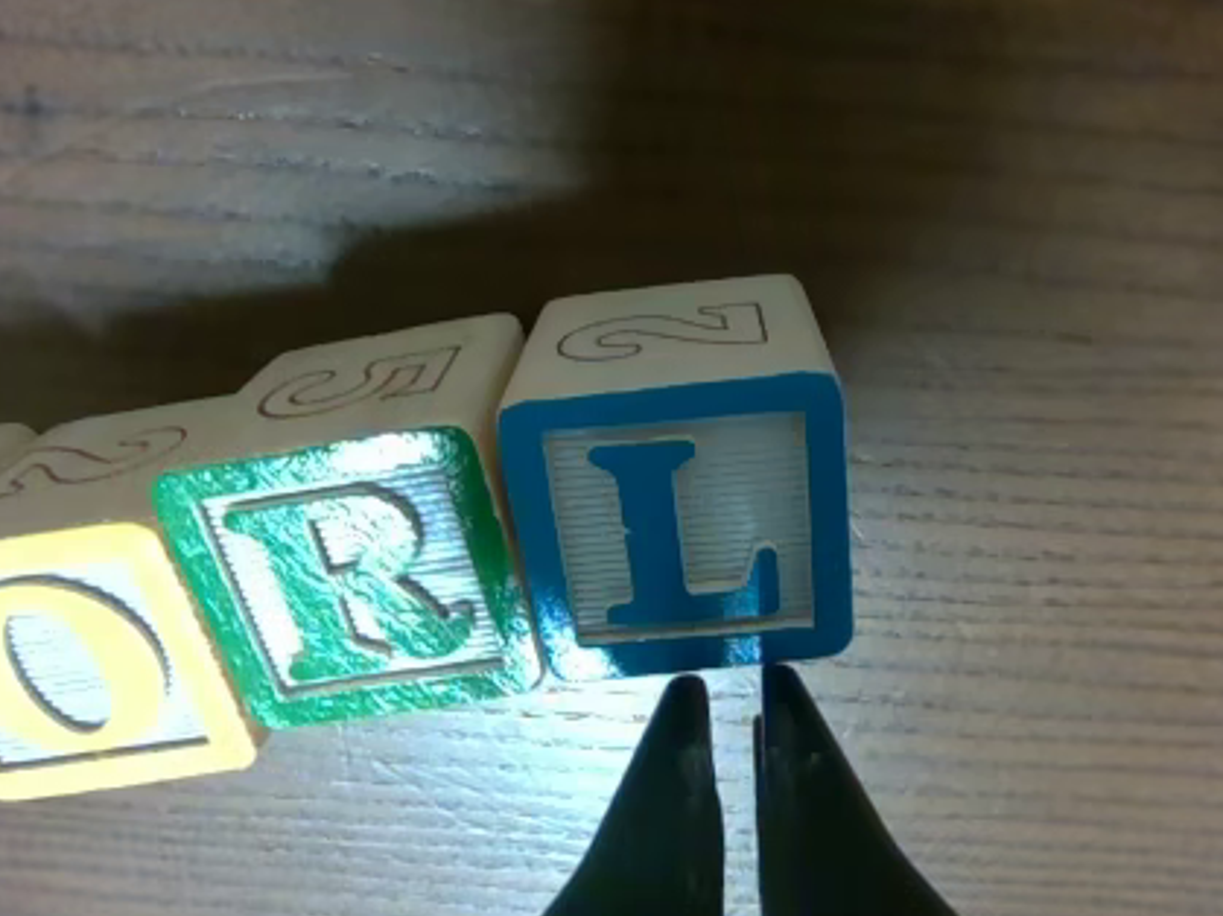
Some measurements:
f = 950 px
Assess: is the wooden letter block @ (331,529) too wide for a finger spread of 1.5 centimetres? (yes/no) Yes
hey, in this photo is the blue-framed white wooden cube @ (675,415) on the left or right side of the wooden letter block @ (331,529)? right
